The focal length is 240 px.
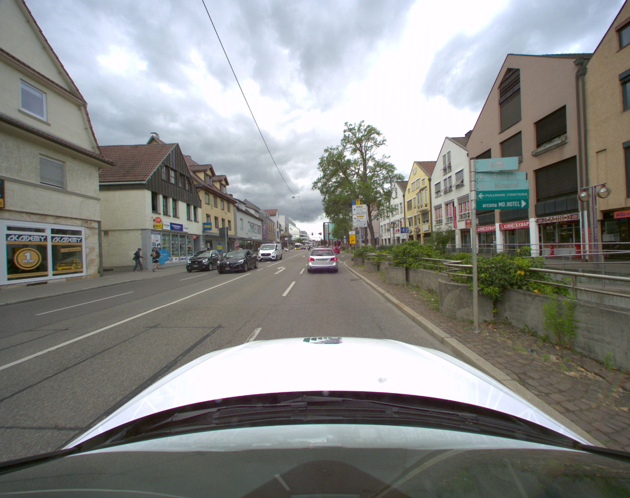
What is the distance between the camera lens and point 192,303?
6394mm

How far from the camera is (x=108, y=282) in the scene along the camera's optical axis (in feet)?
39.9

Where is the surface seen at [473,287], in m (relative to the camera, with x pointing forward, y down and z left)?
(3.86, 0.64, -2.53)

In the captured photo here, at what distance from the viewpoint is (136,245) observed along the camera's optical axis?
18.4 m

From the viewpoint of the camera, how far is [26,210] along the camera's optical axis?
35.5ft

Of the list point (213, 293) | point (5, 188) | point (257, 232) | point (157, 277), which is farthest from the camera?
point (257, 232)

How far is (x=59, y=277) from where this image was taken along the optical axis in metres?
12.1

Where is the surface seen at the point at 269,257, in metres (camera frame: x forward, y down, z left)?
(25.77, 1.12, 5.41)

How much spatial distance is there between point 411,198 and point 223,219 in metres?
34.2

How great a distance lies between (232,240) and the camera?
3627 centimetres

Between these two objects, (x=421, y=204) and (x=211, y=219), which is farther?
(x=421, y=204)

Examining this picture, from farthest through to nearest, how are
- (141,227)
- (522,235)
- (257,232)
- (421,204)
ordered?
(257,232), (421,204), (522,235), (141,227)

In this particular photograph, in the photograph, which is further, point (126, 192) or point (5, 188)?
point (126, 192)

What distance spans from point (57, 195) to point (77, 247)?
9.44 ft

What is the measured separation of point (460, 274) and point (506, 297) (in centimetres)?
83

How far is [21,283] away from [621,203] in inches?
1149

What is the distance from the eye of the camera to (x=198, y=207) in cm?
2635

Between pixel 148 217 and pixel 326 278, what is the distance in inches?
639

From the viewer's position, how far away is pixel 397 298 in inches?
249

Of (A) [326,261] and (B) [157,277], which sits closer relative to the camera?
(A) [326,261]

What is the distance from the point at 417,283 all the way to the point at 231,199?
3293cm

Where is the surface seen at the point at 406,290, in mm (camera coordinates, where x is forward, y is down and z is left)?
(7263, 1319, -2700)

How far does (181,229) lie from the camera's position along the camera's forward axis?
22.9 metres
